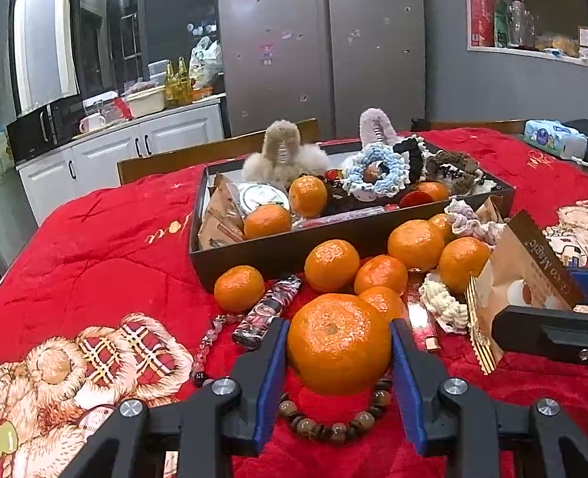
> Estimate depth: the point at (x=81, y=97). Tell me briefly.
64.3 in.
> distance the point at (x=546, y=306) and the point at (x=158, y=115)
Tell me briefly.
About 68.6 in.
> How far off is the point at (x=158, y=115) from whoever took this picture? Tell me briefly.
Estimated at 58.1 in.
> Pick the nearer of the point at (x=245, y=141) and the point at (x=546, y=306). Tell me briefly.
Should be the point at (x=546, y=306).
